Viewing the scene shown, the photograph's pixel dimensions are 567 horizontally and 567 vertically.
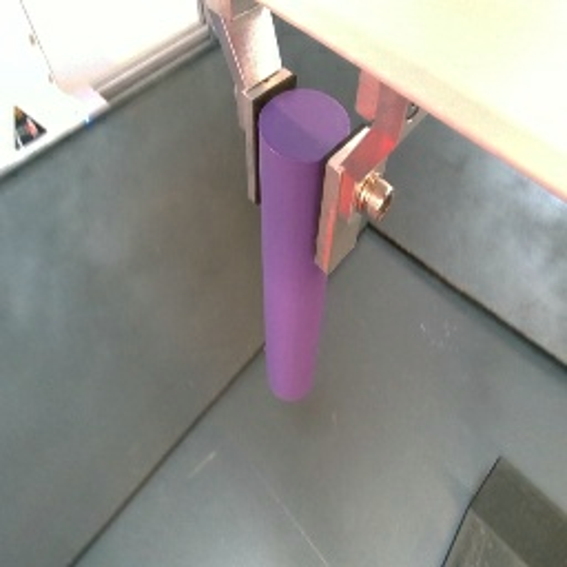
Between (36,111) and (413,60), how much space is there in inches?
17.37

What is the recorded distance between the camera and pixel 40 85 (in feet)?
1.262

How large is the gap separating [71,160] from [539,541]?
41.5cm

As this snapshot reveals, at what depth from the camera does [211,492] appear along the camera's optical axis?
0.299 meters

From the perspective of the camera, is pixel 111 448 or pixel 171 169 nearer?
pixel 111 448

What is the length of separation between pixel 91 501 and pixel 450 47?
0.326 meters

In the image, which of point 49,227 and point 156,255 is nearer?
point 49,227

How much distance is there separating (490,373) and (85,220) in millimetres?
382

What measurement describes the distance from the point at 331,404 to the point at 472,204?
223 millimetres

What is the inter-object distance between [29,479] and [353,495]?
254mm

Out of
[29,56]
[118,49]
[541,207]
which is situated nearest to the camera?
[541,207]

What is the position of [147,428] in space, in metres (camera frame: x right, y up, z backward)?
(-0.113, -0.093, -0.301)

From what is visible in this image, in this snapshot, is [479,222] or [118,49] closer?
[479,222]

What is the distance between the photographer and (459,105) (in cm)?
6.8

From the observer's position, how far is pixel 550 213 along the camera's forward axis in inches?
13.15

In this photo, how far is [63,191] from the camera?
10.71 inches

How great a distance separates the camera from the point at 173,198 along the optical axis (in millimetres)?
314

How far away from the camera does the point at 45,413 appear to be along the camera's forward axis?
0.264 meters

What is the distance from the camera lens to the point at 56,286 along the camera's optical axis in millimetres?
269

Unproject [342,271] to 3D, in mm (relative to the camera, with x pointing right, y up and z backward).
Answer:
(77, 13, -408)

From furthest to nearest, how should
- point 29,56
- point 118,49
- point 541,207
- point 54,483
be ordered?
point 118,49 → point 29,56 → point 541,207 → point 54,483

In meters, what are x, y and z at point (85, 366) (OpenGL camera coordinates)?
(-0.154, -0.049, -0.278)

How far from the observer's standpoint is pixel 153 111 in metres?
0.306
